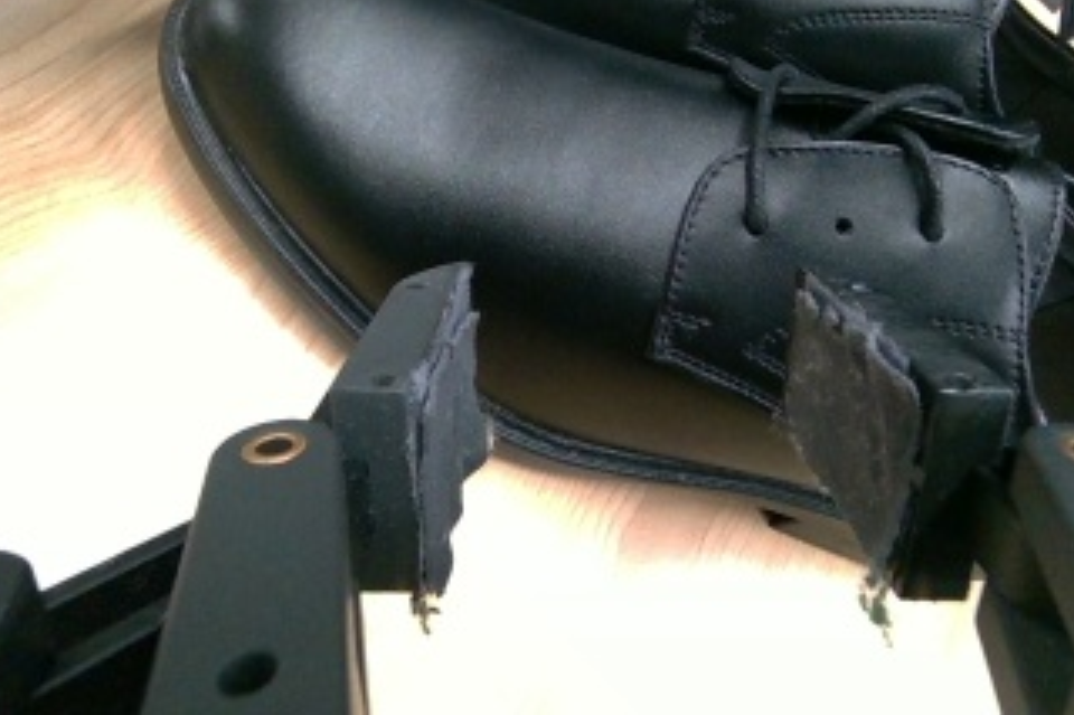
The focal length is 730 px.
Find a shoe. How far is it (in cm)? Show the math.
Pixel: (414, 132)
Opposite edges: (666, 482), (762, 71)
Size in the image = √((762 - 666)² + (482 - 71)²) = 422 px
Real size ≈ 9.8 cm
Depth = focal length × real size / size in the image = 730 × 9.8 / 422 = 17.0 cm
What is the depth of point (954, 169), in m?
0.146
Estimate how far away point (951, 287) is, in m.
0.136
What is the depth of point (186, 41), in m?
0.167
